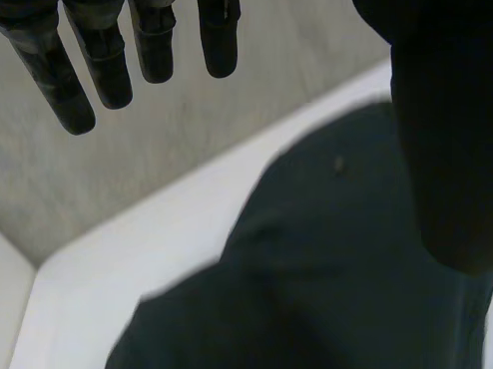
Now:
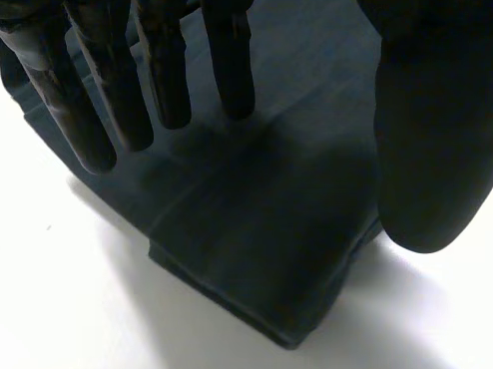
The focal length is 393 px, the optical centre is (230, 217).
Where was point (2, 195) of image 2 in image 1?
out of view
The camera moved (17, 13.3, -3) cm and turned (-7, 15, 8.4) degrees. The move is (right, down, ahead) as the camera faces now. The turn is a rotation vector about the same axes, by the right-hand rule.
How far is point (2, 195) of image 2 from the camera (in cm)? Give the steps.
Match in image 1: out of view, so can't triangulate
Depth ≈ 28.5 cm
